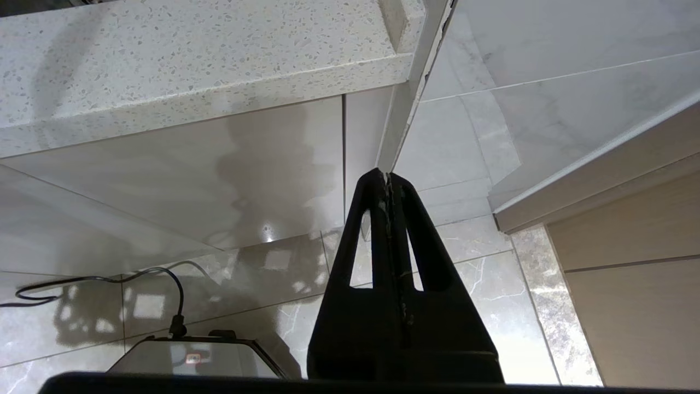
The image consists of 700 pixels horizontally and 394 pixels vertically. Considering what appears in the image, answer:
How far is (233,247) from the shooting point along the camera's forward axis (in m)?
1.06

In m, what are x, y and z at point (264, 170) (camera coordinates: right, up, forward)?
(-0.133, 0.047, 0.538)

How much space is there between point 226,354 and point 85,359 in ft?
1.96

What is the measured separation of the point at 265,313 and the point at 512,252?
2.604ft

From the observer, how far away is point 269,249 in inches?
44.25

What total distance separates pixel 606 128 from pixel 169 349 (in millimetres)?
991

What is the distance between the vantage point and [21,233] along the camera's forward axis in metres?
0.55

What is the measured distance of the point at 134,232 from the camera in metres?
0.69

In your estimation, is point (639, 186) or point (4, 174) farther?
point (639, 186)

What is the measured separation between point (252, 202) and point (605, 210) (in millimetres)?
864

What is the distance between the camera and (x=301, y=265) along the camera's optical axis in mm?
1112

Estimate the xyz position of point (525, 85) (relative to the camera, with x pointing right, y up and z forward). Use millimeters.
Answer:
(189, 125, 378)

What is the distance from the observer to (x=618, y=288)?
911mm

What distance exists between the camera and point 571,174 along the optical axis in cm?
76.6

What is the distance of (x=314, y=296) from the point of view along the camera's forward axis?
3.572 feet

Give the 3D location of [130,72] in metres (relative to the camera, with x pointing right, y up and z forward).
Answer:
(-0.168, 0.098, 0.263)

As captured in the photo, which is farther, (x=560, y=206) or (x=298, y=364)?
(x=298, y=364)

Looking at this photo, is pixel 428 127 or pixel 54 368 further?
pixel 54 368

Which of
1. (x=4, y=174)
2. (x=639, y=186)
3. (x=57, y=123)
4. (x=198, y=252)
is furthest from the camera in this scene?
(x=198, y=252)

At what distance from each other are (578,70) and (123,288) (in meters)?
1.28

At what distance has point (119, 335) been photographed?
3.521ft

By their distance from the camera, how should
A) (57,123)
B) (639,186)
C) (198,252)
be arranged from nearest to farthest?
(57,123)
(639,186)
(198,252)

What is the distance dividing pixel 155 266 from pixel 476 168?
37.86 inches
